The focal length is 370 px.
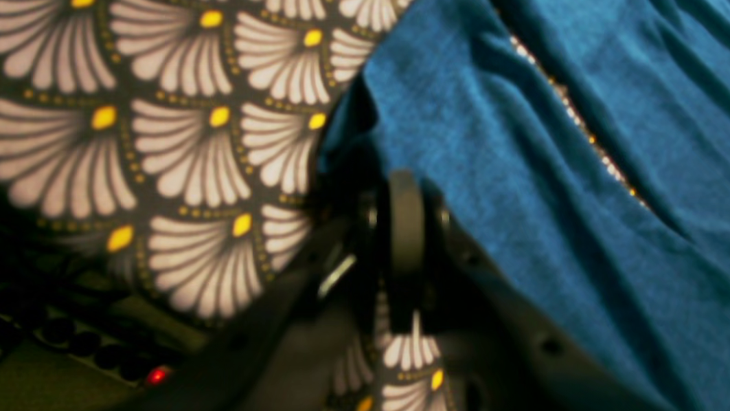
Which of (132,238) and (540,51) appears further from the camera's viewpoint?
(540,51)

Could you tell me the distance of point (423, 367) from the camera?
0.119 metres

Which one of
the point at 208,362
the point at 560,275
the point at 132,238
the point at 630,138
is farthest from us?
the point at 630,138

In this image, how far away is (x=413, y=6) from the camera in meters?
0.140

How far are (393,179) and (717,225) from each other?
0.763ft

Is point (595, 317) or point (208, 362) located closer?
point (208, 362)

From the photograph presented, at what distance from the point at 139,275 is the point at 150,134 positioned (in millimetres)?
35

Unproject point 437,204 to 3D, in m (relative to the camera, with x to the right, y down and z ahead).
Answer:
(0.019, 0.000, 0.099)

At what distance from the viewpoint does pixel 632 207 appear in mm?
177

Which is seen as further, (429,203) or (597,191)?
(597,191)

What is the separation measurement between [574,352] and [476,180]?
9.0 centimetres

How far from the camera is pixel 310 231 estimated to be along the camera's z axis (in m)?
0.112

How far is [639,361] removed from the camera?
0.167m

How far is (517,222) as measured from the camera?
14.6 centimetres

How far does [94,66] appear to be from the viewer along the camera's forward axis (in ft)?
0.317

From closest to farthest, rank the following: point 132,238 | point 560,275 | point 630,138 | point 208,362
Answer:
point 208,362
point 132,238
point 560,275
point 630,138

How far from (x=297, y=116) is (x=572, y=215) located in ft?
0.412

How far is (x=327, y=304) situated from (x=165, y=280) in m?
0.044

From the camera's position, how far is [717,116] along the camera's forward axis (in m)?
0.229

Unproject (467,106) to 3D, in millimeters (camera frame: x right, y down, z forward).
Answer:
(40, -38, 144)

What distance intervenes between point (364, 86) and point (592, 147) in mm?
115

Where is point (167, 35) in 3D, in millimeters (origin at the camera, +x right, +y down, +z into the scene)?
(-52, -45, 105)

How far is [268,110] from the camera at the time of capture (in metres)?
0.114
